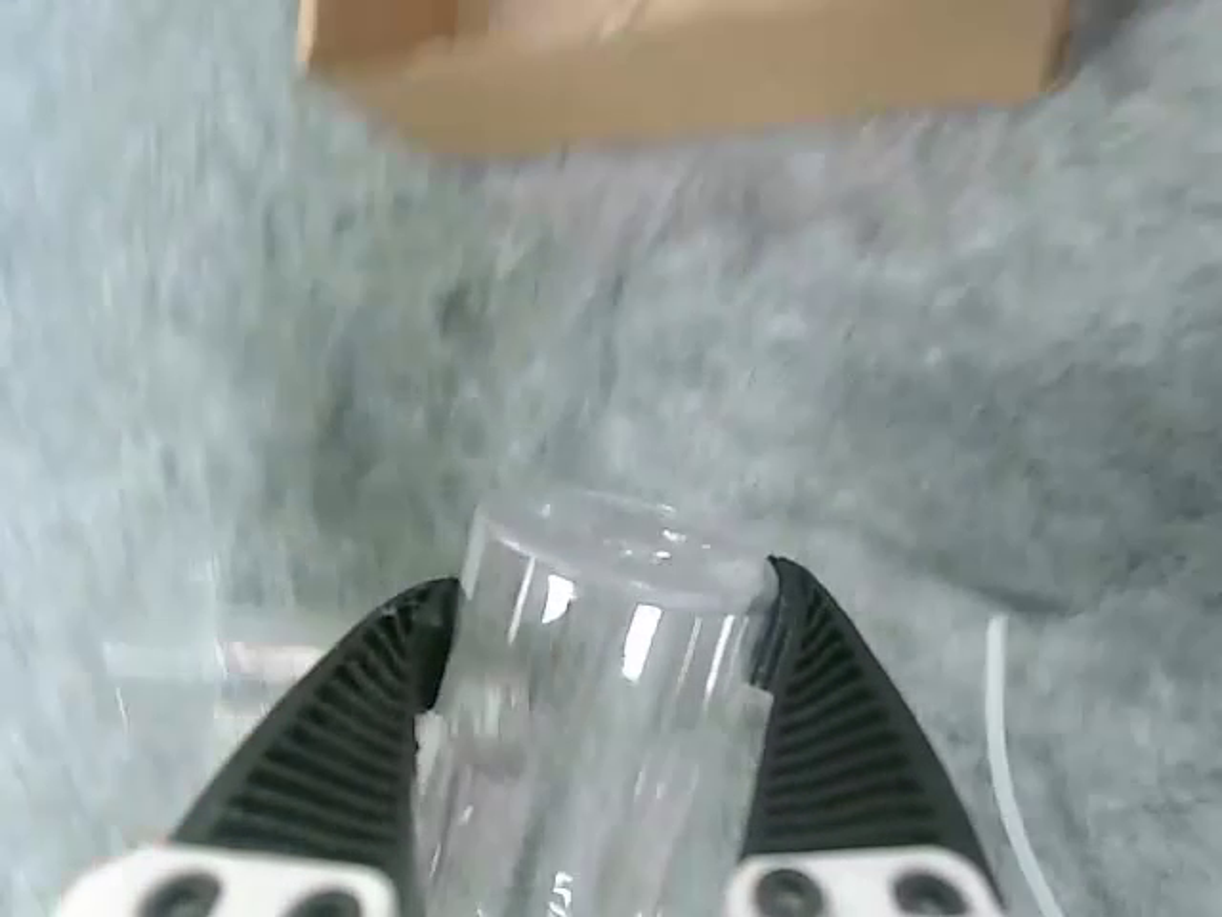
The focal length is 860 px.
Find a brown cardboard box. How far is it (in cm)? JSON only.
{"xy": [478, 77], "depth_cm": 19.5}
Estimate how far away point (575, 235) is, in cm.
23.1
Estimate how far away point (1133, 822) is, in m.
0.173
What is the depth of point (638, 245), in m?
0.225
